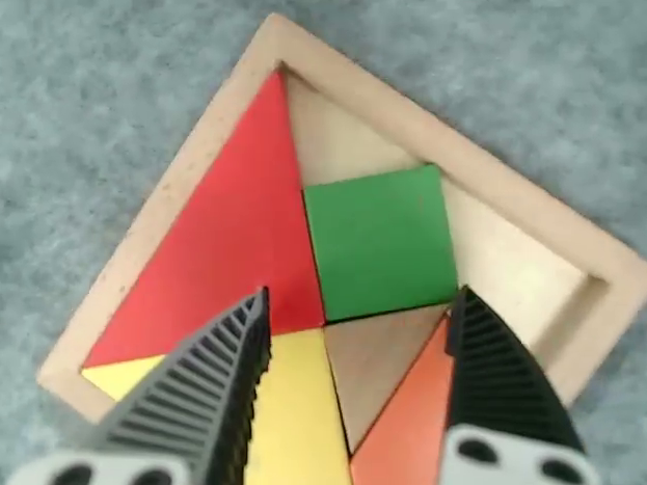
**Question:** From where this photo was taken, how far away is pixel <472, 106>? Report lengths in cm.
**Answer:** 13.0 centimetres

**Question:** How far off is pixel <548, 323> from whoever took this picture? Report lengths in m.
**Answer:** 0.126 metres

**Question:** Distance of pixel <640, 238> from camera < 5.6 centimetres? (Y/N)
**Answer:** N

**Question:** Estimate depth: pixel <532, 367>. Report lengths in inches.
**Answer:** 3.7 inches

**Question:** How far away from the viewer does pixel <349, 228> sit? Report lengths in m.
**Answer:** 0.123 metres

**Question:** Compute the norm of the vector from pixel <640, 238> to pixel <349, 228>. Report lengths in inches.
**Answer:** 3.1 inches

